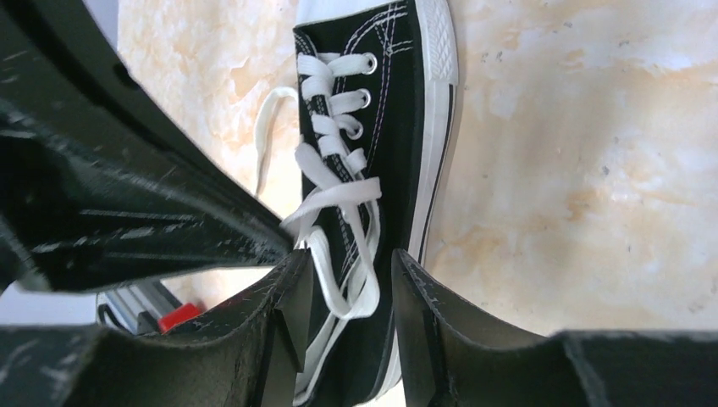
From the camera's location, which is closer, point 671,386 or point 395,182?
point 671,386

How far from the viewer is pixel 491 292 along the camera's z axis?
6.82 inches

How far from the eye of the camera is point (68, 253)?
0.122 meters

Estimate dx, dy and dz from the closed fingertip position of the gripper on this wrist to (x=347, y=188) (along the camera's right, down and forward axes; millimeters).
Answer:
(-1, -28, 3)

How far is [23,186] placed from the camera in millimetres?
104

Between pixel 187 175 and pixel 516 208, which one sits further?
pixel 516 208

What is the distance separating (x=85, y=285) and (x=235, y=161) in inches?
7.93

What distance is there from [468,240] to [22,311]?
689 mm

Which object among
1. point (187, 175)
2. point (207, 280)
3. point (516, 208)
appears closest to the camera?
point (187, 175)

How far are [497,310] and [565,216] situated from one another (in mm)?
53

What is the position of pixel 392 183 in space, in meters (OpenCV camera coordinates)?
(0.016, -0.011, 0.175)

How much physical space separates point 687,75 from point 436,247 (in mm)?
119

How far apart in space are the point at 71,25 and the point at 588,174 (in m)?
0.179

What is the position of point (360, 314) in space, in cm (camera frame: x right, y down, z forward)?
(0.1, 5.2, 17.6)

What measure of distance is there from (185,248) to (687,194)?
0.582 feet

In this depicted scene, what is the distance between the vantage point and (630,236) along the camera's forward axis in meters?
0.137

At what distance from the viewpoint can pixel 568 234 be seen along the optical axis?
0.493 feet

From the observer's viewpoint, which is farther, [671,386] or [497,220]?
[497,220]

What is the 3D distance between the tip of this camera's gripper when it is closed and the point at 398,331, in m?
0.039

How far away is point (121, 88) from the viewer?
0.108 m

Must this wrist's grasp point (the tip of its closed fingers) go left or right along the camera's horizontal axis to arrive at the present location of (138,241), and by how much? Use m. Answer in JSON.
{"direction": "left", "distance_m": 0.073}

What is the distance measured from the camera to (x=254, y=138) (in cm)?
29.3

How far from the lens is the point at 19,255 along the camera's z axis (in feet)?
0.353

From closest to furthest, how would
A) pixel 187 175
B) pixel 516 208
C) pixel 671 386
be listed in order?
1. pixel 671 386
2. pixel 187 175
3. pixel 516 208

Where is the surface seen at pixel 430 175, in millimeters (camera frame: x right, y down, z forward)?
(34, -14, 172)

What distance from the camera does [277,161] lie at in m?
0.276

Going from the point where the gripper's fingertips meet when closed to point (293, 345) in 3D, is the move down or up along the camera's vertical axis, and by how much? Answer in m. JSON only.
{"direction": "down", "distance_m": 0.020}
